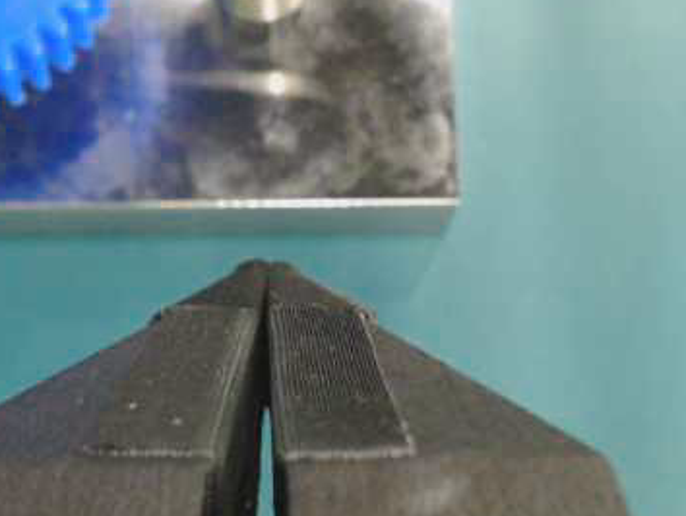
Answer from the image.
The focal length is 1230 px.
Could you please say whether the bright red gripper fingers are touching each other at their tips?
The fingers are black, not red.

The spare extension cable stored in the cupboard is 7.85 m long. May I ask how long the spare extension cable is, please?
The spare extension cable is 7.85 m long.

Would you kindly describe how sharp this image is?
The image is rather soft and blurry overall, with little fine detail.

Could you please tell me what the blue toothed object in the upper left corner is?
A gear

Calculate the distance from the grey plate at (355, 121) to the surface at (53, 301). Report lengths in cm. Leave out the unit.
8

